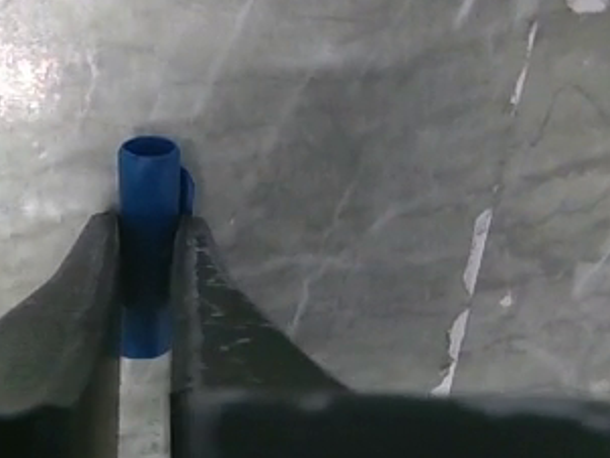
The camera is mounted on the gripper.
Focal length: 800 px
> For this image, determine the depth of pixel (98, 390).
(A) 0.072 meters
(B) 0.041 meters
(A) 0.072 meters
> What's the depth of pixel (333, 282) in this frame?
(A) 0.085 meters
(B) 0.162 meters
(B) 0.162 meters
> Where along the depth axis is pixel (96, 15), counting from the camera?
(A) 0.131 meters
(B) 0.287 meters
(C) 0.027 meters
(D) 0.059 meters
(A) 0.131 meters
